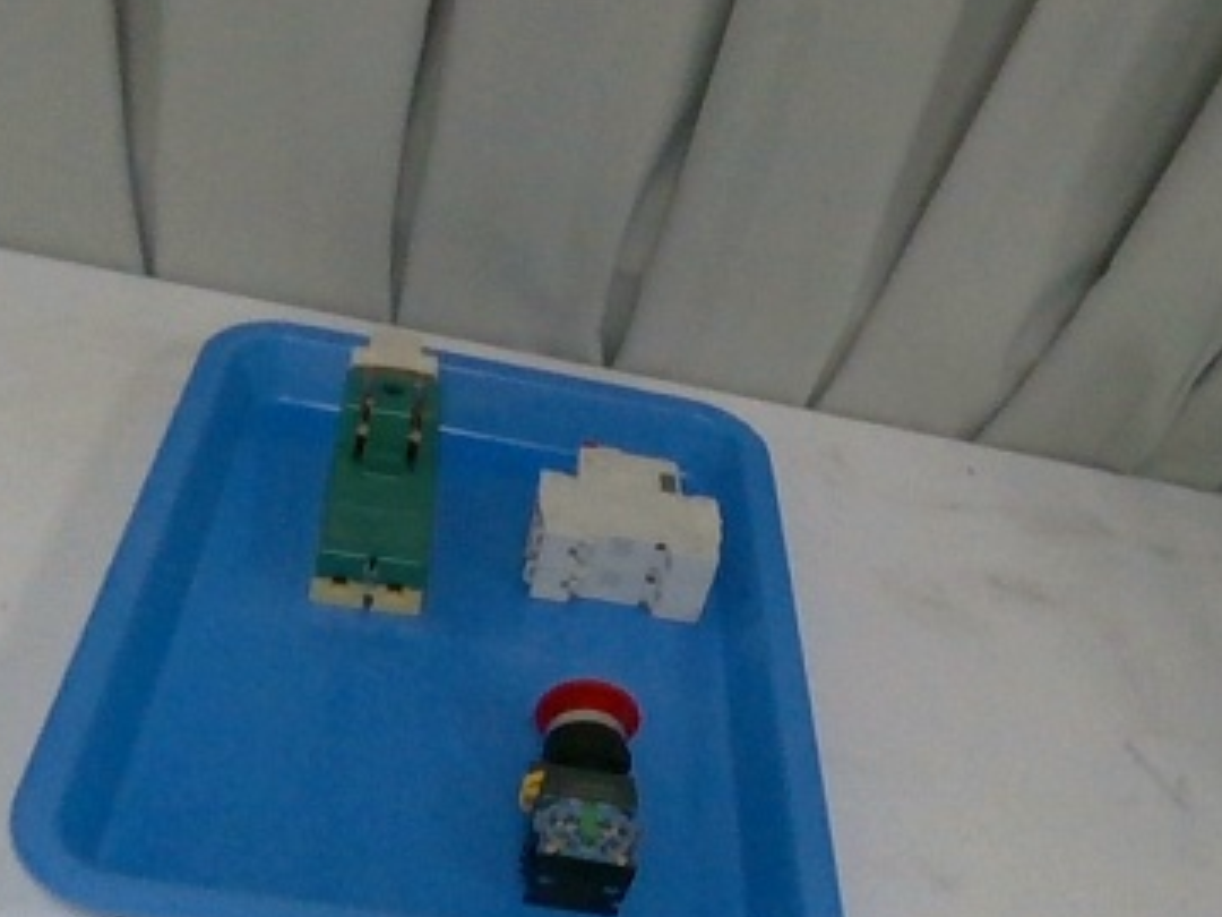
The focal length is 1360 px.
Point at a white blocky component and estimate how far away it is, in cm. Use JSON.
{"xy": [626, 531], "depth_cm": 54.7}
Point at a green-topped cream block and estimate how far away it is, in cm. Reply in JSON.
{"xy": [375, 466], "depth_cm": 55.1}
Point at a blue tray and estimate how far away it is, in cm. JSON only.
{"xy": [174, 796], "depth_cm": 45.2}
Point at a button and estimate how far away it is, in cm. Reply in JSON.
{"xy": [582, 803], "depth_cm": 44.8}
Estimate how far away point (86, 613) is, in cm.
50.5
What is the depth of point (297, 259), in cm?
65.2
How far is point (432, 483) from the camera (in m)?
0.553
